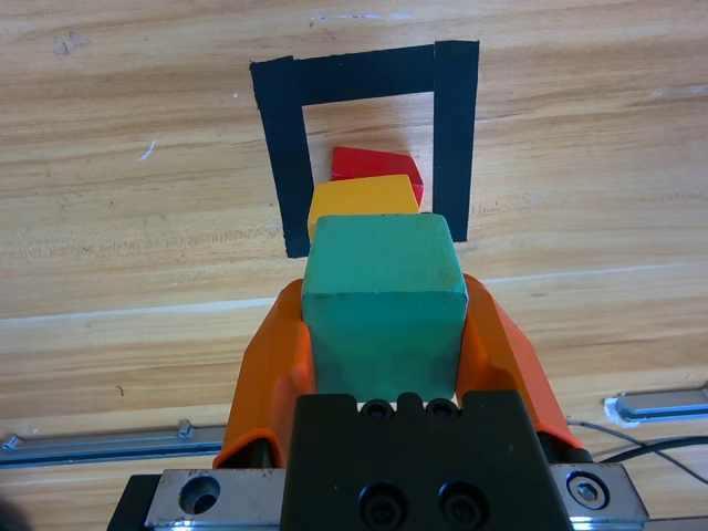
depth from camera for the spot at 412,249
Around 12.0cm.
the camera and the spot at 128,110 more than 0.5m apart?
no
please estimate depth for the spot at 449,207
The depth is 23.5cm.
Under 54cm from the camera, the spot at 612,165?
yes
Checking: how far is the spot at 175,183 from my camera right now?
The camera is 22.4cm from the spot at 175,183.
